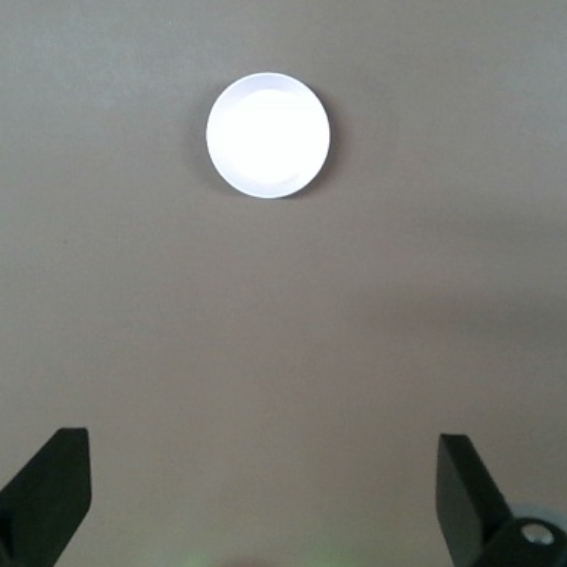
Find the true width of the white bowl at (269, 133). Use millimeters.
125 millimeters

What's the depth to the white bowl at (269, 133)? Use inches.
24.0 inches

